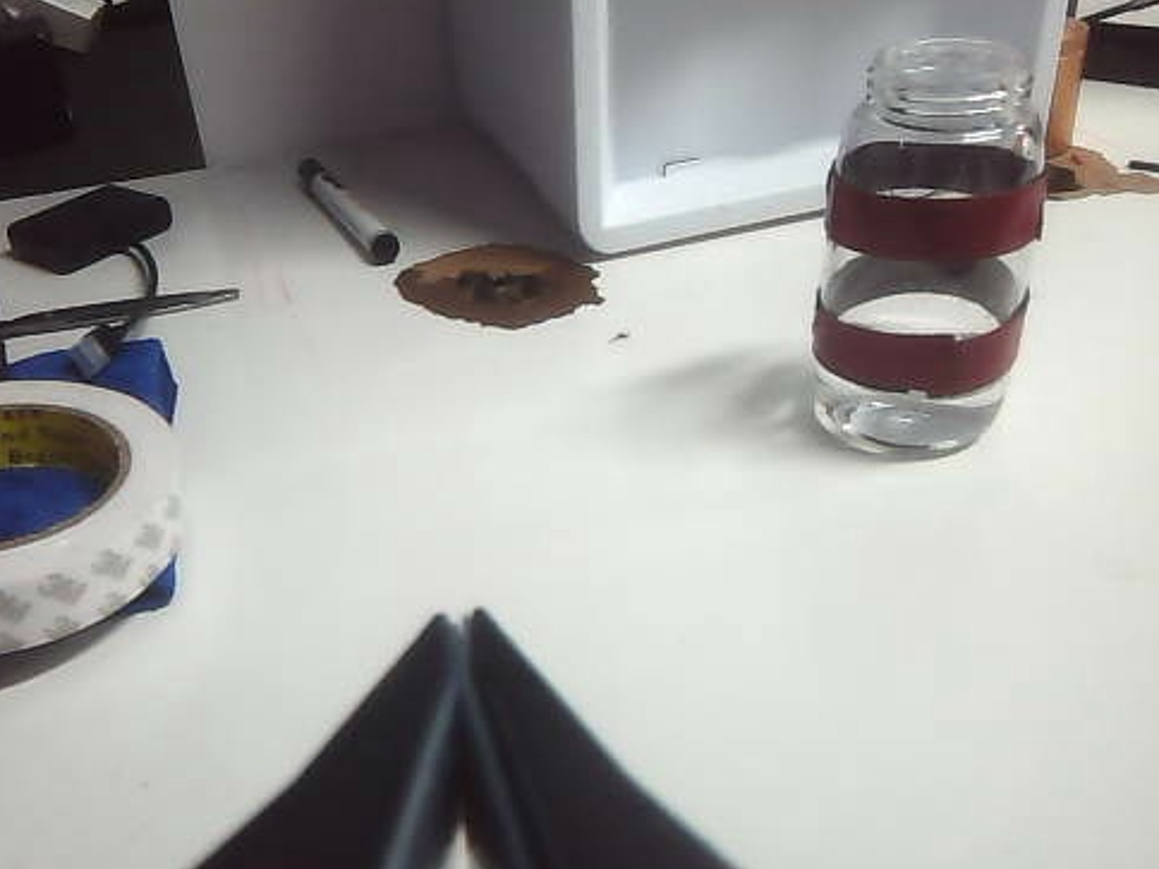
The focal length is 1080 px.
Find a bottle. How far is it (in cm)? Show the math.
Location: (932, 214)
Edges: (907, 453), (953, 39)
Size in the image = sqrt((953 - 907)**2 + (453 - 39)**2) = 417 px
Physical size ~ 13.6 cm
Distance = focal length * physical size / size in the image = 1080 * 13.6 / 417 = 35.2 cm
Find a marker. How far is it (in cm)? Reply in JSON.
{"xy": [379, 245], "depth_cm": 56.1}
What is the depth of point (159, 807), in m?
0.29
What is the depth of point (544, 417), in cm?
42.7
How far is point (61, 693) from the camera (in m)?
0.33
